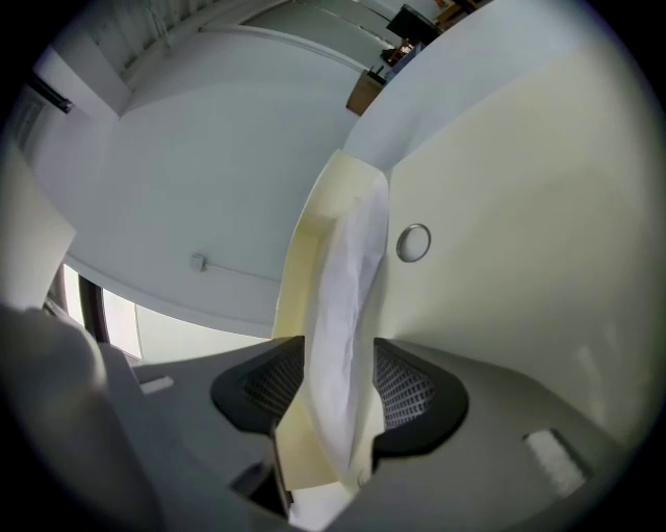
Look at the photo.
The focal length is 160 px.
(1) is point 203,289 closer than 0.32 m to the camera
Solution: No.
(2) Judge whether point 241,219 lies more than 1.7 m away from the camera.
Solution: No.
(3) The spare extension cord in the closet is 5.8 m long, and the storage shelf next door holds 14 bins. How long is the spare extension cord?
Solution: The spare extension cord is 5.8 m long.
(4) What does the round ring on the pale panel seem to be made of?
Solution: Shiny metal, by the look of it.
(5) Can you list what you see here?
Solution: I can see a grey and black gripper, a cream-coloured holder with a metal ring, a thin white sheet, a pale wall with a small box and cord on it, and part of a window.
(6) What distance separates the spot seen at 412,241 from the camera?
Solution: 0.108 m.
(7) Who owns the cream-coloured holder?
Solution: I can't tell from the photo who owns it.
